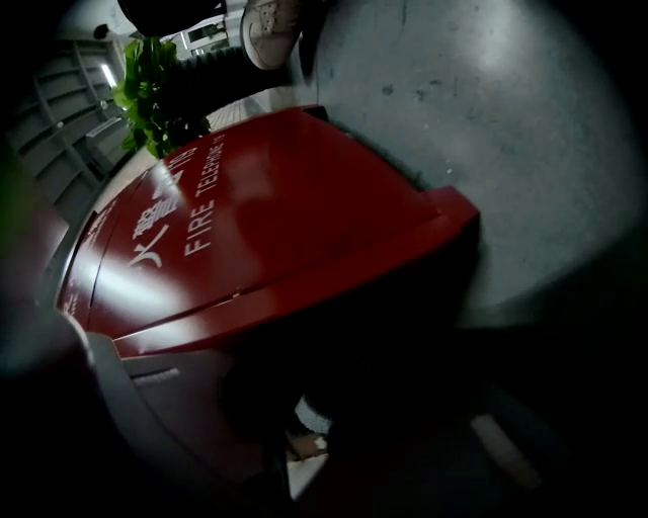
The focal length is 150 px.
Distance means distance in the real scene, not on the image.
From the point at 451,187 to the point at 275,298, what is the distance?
147 mm

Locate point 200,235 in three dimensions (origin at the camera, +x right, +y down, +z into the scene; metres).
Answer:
(-0.074, -0.011, 0.079)

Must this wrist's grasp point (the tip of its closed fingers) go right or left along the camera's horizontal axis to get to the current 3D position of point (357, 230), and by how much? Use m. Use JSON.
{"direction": "right", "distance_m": 0.025}

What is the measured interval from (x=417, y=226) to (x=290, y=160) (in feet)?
0.349

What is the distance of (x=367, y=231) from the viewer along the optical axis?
7.4cm

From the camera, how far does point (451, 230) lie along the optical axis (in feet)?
0.240

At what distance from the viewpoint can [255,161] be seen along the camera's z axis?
0.118 m

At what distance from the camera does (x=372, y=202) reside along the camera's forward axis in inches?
3.30

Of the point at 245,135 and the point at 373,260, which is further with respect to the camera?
the point at 245,135

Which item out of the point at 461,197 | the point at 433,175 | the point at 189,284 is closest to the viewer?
the point at 189,284

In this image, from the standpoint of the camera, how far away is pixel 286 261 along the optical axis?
67 mm

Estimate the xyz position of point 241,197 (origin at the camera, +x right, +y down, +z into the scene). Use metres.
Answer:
(-0.054, -0.037, 0.093)

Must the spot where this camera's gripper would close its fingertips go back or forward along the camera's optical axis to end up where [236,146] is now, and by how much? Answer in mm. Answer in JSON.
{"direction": "forward", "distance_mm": 37}

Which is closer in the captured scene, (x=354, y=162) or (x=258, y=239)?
(x=258, y=239)

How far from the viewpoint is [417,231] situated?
73 millimetres

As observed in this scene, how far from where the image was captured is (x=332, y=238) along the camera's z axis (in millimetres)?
73

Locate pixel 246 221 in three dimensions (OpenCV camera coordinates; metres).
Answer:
(-0.043, -0.018, 0.082)

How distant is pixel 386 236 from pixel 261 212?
6.9 cm

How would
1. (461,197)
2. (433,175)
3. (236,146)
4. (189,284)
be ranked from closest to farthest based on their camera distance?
(189,284)
(461,197)
(433,175)
(236,146)

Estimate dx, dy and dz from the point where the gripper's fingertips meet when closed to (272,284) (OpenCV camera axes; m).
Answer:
(-0.014, -0.039, -0.043)

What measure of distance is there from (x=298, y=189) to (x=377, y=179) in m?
0.053

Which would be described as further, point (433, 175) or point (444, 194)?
point (433, 175)

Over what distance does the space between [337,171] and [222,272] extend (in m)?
0.096

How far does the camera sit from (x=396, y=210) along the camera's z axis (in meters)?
0.080

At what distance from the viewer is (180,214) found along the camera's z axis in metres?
0.091

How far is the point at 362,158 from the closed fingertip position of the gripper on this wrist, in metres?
0.135

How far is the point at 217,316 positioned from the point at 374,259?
0.272ft
